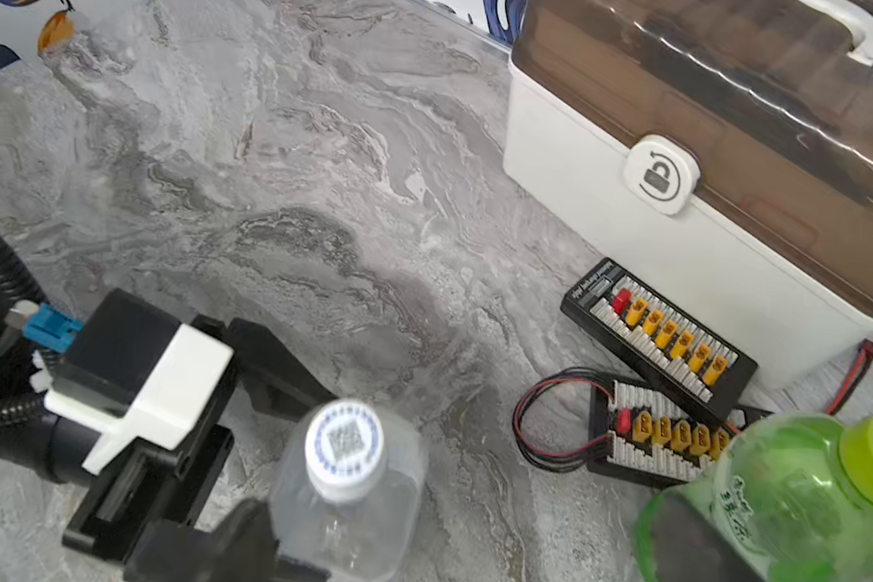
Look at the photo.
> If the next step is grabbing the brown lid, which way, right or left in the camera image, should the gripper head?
Right
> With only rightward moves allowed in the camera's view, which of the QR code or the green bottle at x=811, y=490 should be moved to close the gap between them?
The QR code
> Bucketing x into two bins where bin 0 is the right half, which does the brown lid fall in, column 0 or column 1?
Column 0
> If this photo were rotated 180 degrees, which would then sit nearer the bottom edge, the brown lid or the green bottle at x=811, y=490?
The brown lid
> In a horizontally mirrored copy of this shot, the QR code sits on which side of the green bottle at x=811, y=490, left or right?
Right
